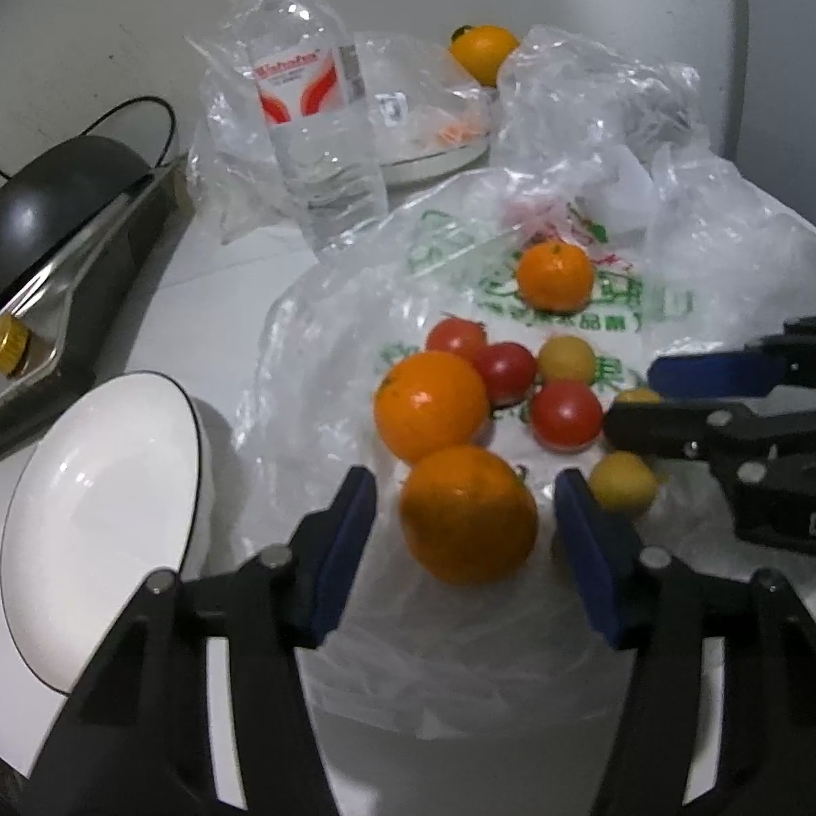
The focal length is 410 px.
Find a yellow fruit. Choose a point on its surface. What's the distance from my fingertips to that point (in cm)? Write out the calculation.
Where the fingertips would meet: pixel (461, 482), depth ≈ 13.1 cm
Yellow fruit: pixel (567, 357), depth ≈ 16.6 cm
Forward = object depth - fingertip depth = 16.6 - 13.1 = 3.5 cm
Right of the fingertips ≈ 4.4 cm
Down from the fingertips ≈ -4.2 cm
Distance = sqrt(forward^2 + right^2 + down^2) = sqrt(3.5^2 + 4.4^2 + (-4.2)^2) = 7.0 cm
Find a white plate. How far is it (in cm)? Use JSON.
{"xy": [125, 518], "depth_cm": 14.7}
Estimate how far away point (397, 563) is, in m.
0.135
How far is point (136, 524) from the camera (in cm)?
14.5
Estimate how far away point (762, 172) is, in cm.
42.9
